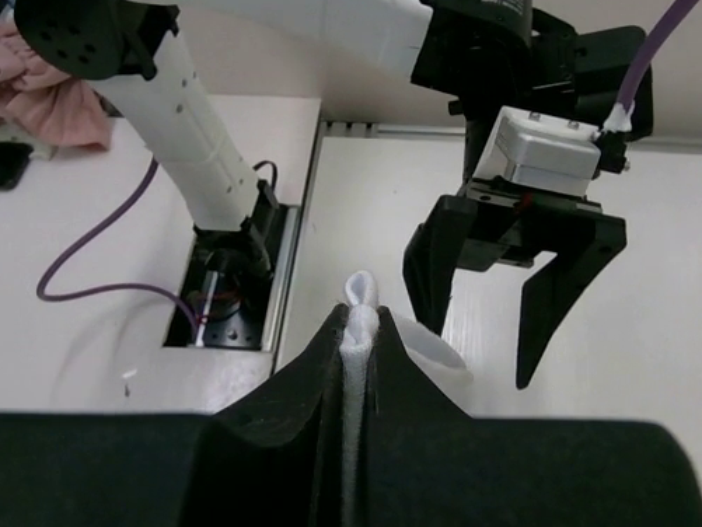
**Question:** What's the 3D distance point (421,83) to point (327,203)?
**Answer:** About 0.419 m.

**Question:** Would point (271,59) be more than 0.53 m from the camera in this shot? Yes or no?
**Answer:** Yes.

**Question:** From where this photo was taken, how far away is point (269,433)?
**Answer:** About 0.067 m.

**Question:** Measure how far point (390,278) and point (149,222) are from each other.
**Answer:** About 0.326 m.

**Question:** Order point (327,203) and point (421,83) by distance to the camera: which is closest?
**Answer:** Point (421,83).

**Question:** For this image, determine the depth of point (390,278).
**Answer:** About 0.670 m.

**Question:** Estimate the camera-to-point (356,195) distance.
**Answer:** About 0.735 m.

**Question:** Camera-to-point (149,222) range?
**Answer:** About 0.733 m.

